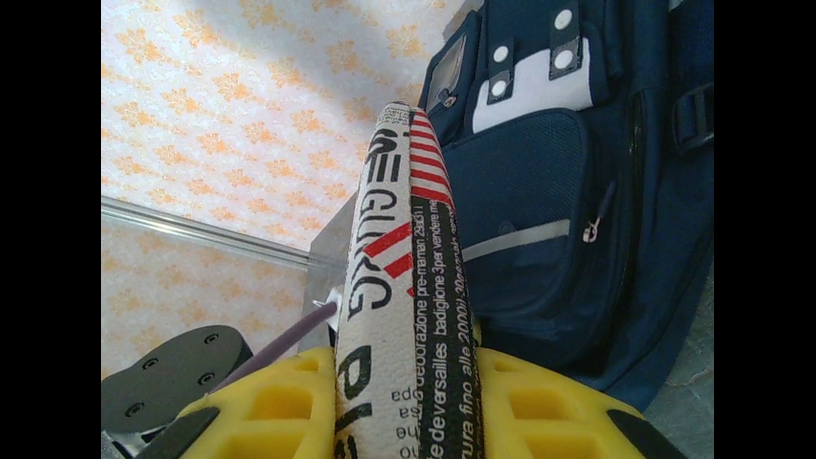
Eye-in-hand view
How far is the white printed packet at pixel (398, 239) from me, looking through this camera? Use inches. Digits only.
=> 3.3
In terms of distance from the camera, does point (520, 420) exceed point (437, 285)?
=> No.
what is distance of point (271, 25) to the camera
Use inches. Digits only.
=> 20.1
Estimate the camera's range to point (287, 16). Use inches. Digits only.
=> 19.7
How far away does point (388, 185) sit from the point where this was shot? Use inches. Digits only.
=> 3.6
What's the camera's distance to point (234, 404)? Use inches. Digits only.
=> 2.5
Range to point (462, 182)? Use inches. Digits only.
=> 12.3
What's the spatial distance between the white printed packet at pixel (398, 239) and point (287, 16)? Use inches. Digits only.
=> 21.0
